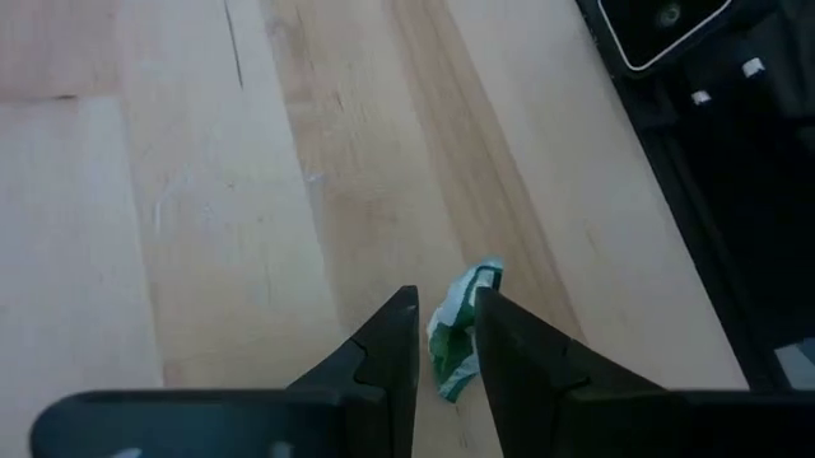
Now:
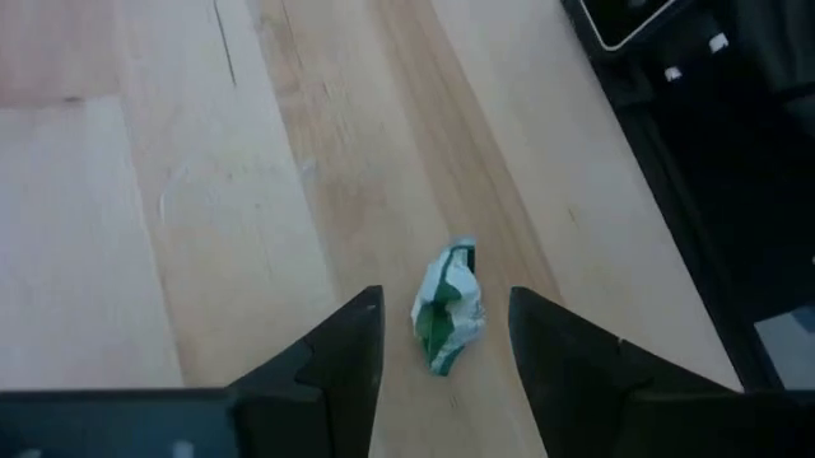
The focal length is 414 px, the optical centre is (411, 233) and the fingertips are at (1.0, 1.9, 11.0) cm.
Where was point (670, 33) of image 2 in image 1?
[697, 55]
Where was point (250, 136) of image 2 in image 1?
[255, 144]
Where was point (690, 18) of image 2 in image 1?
[721, 40]
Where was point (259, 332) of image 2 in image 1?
[254, 355]
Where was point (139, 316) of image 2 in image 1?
[123, 331]
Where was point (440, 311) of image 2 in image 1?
[459, 333]
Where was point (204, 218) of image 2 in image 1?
[201, 229]
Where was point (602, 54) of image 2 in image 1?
[628, 74]
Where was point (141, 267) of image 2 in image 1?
[130, 279]
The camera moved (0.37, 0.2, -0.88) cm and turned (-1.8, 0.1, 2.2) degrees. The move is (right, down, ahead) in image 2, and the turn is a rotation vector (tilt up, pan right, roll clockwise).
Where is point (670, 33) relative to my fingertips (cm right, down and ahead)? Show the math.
Match in image 1: (697, 55)
Lens distortion: small
Corrected for the turn = (697, 55) rotated by (1.8, -0.1, -2.2) degrees = (693, 29)
Parallax in x = 693 - 670 = 23 px
Pixels from centre = 693 - 411 = 282 px
Depth = (focal length × move right - pixels from centre × move ahead) / parallax = (414 × 0.37 - 282 × (-0.88)) / 23 = (153.18 - (-248.16)) / 23 = 401.34 / 23 = 17.4 cm
Right of the camera ≈ 11.1 cm
Down from the camera ≈ -8.5 cm
From the fingertips = (right, down, depth) - fingertips = (11.1, -8.5, 17.4) - (1.0, 1.9, 11.0) = (10.1, -10.4, 6.4) cm
Between the fingers? no
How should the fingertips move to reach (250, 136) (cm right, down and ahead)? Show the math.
Match in image 1: (255, 144)
Lens distortion: small
Corrected for the turn = (255, 144) rotated by (1.8, -0.1, -2.2) degrees = (249, 136)
Parallax in x = 249 - 250 = -1 px, too small to triangulate
Estimated depth ≈ 13.5 cm
Right of the camera = (x - centre x) × depth / focal length = (250 - 411) × 13.5 / 414 = -5.2 cm
Down from the camera = (y - centre y) × depth / focal length = (136 - 233) × 13.5 / 414 = -3.2 cm
From the fingertips = (right, down, depth) - fingertips = (-5.2, -3.2, 13.5) - (1.0, 1.9, 11.0) = (-6.2, -5.1, 2.5) cm
Between the fingers? no
